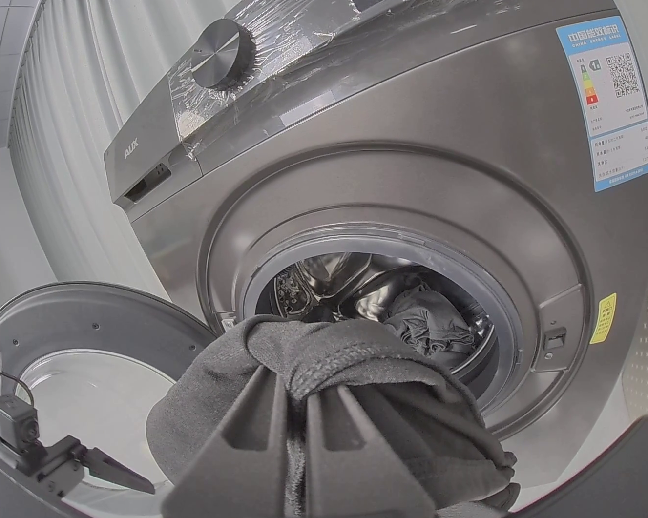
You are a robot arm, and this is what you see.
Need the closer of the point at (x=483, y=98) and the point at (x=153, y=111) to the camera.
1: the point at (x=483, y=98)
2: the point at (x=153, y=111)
1
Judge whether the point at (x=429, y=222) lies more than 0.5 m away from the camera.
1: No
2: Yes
1
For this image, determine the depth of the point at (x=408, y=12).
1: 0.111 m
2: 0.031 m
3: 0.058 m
1
